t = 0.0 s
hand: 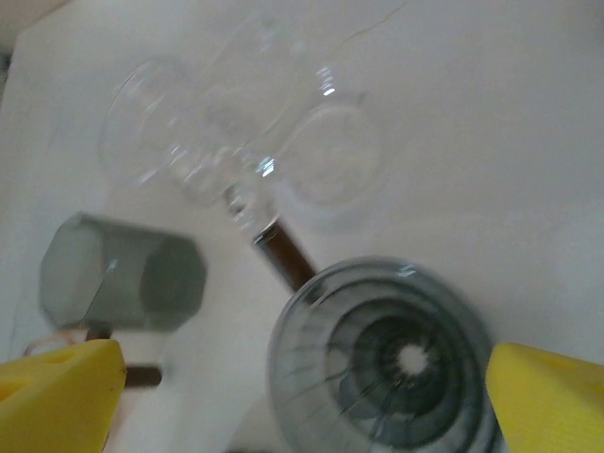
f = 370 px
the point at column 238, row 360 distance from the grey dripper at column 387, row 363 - 129 millimetres
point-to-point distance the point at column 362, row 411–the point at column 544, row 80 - 221 millimetres
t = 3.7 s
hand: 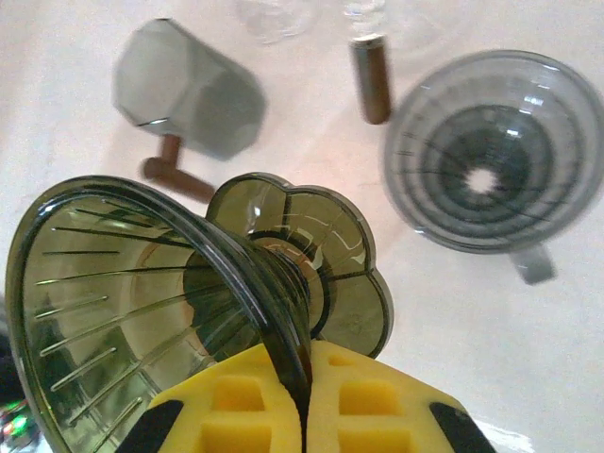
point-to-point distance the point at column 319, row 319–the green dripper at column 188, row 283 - 52 millimetres
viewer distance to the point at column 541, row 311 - 243 millimetres
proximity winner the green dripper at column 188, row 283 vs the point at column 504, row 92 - The green dripper at column 188, row 283
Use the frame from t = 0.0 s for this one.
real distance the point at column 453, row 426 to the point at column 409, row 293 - 67 millimetres
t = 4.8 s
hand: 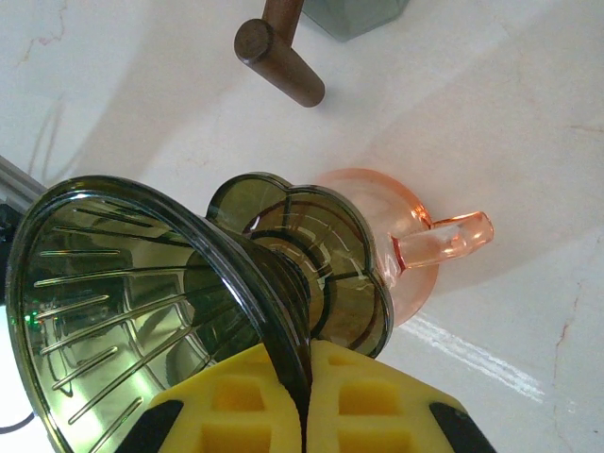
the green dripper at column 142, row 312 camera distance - 132 millimetres
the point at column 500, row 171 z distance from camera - 203 millimetres
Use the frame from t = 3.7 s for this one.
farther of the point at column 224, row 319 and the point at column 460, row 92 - The point at column 460, row 92
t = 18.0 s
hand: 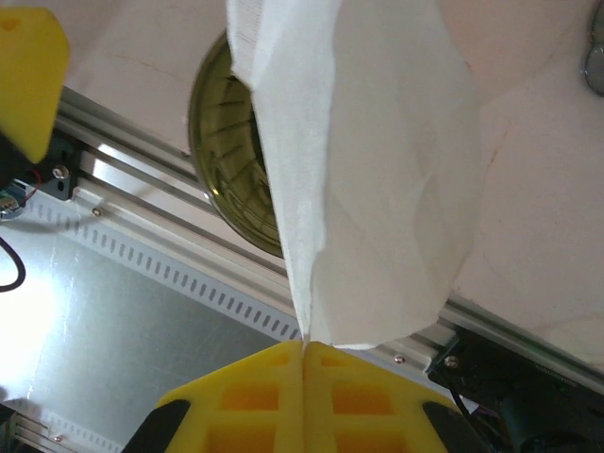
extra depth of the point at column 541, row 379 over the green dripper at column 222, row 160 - 189 millimetres
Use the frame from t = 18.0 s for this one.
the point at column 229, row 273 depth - 388 millimetres
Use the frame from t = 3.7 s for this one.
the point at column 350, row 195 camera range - 304 millimetres
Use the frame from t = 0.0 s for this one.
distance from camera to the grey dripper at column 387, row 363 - 214 millimetres
